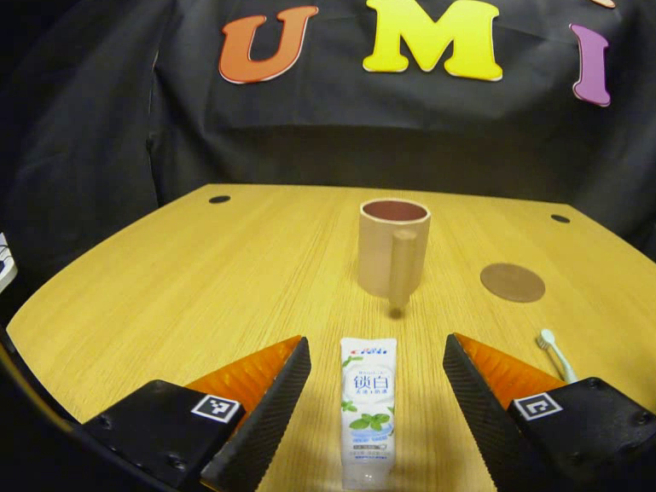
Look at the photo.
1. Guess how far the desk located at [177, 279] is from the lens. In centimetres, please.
33.3
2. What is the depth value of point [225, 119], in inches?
25.0
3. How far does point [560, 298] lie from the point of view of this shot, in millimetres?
245
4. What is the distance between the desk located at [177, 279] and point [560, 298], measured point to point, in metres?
0.506
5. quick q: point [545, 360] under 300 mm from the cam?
Yes
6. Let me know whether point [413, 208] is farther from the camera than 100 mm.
Yes
